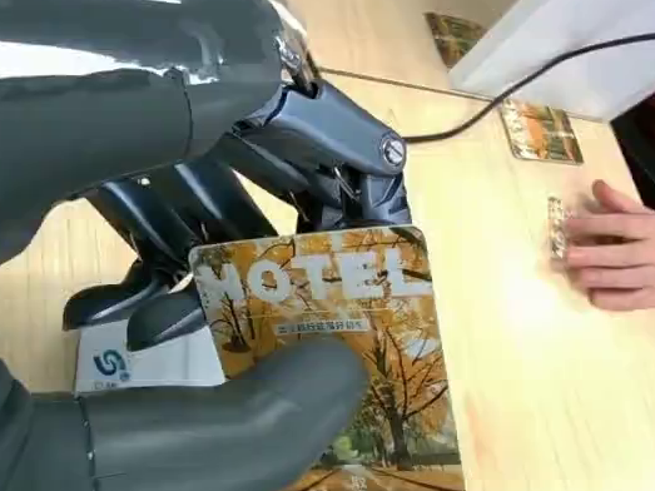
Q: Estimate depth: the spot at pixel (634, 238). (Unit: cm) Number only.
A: 41.9
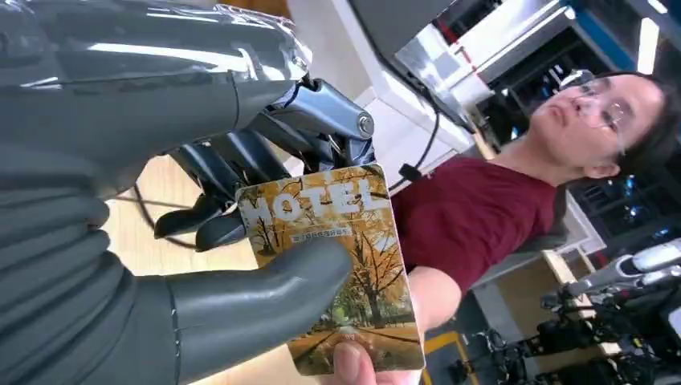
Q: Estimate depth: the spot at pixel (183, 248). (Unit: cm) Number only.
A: 36.9
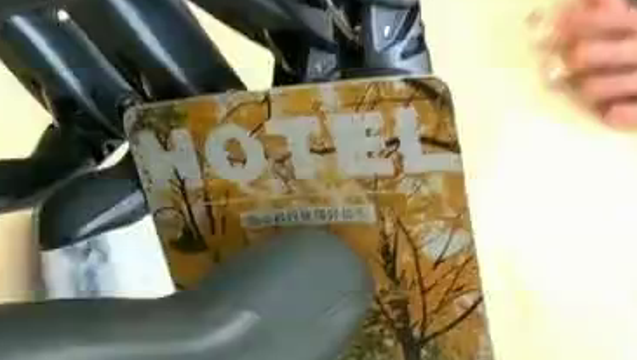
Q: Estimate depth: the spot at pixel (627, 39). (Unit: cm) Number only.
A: 47.0
